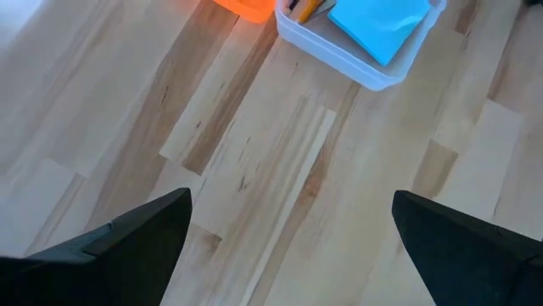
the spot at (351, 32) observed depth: 11 in.
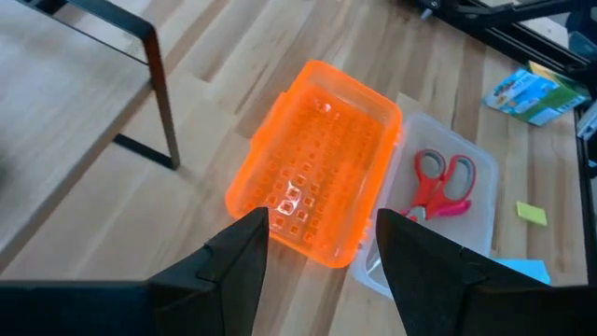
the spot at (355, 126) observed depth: 15 in.
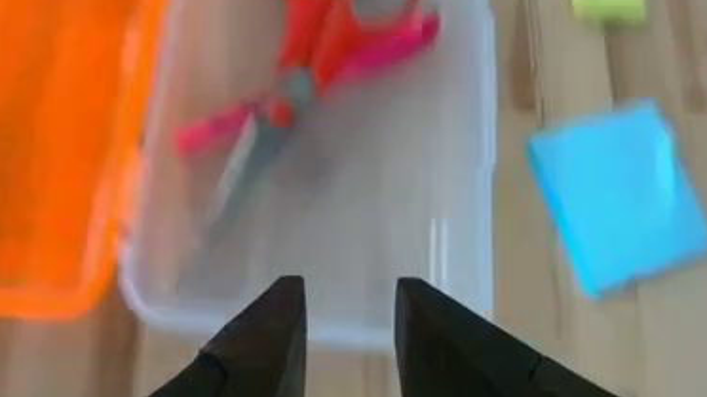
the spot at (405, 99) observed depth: 11 in.
